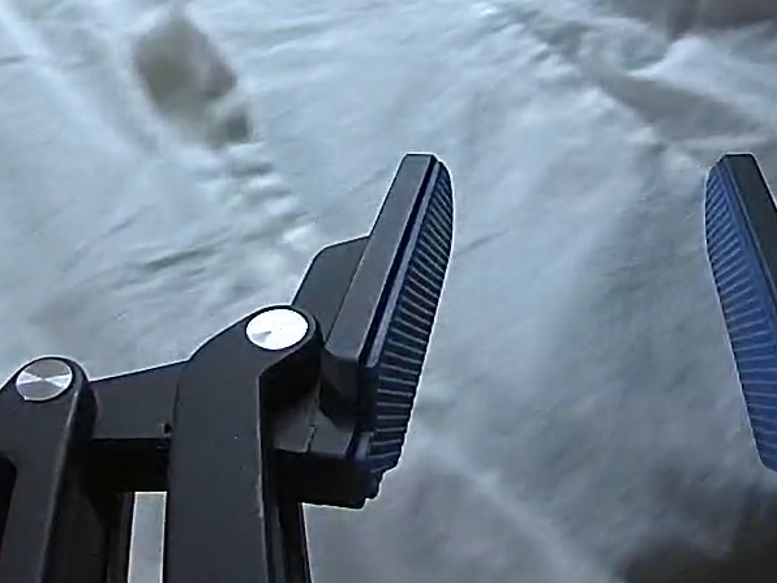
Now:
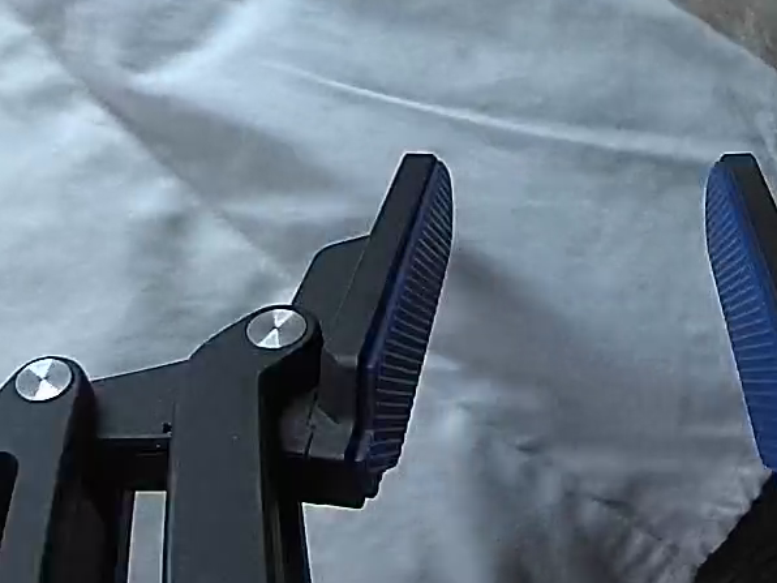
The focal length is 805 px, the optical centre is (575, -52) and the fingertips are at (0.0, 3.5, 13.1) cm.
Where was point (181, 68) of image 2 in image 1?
[654, 69]
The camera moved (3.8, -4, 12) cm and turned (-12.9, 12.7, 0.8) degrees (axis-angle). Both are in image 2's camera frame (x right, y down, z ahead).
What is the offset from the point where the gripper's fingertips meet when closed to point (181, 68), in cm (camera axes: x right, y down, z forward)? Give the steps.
In image 1: (654, 69)
Lens distortion: too large to triangulate
Depth by eye: about 12.8 cm
Right of the camera: about -6.9 cm
Down from the camera: about 2.1 cm
Offset = (right, down, depth) - fingertips = (-6.9, 2.1, 12.8) - (0.0, 3.5, 13.1) = (-6.9, -1.4, -0.3) cm
Is that point where the fingertips would close? no
